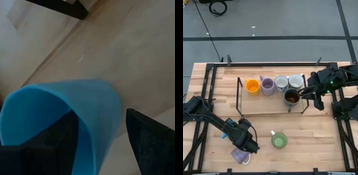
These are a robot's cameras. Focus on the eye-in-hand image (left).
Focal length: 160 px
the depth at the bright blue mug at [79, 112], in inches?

Close to 3.8 inches.

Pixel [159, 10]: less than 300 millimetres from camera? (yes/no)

yes

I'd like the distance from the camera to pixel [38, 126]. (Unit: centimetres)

14.8 centimetres or so.

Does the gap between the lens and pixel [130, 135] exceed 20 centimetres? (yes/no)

no

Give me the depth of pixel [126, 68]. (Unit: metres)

It's about 0.173 metres away.

